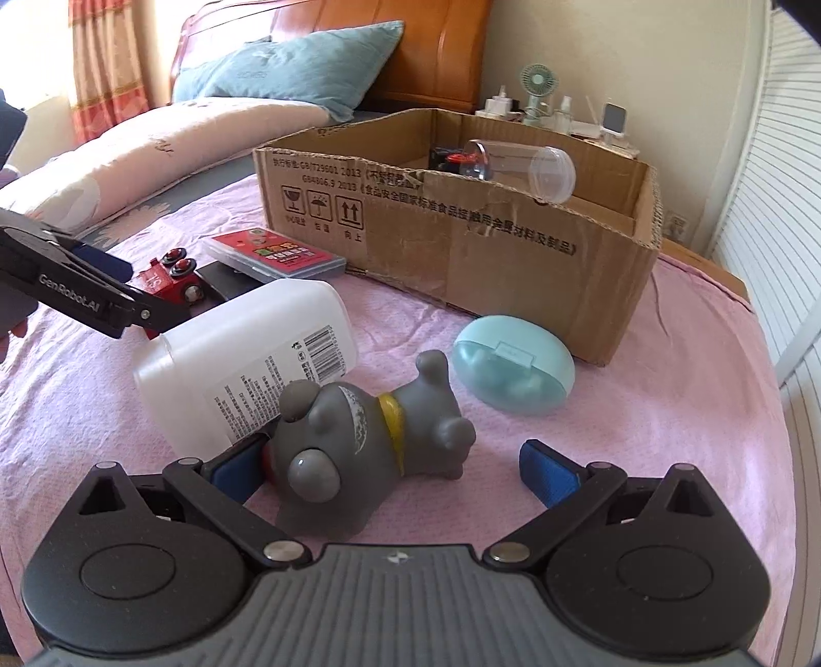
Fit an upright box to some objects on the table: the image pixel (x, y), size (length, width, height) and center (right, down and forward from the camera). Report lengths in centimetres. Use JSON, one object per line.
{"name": "gray rubber animal toy", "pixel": [335, 452], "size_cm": [6.4, 3.6, 5.0], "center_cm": [-1.5, 4.3, 11.9]}
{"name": "light blue soap box", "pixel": [511, 364], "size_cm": [5.6, 4.0, 2.1], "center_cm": [4.8, 1.6, 17.3]}

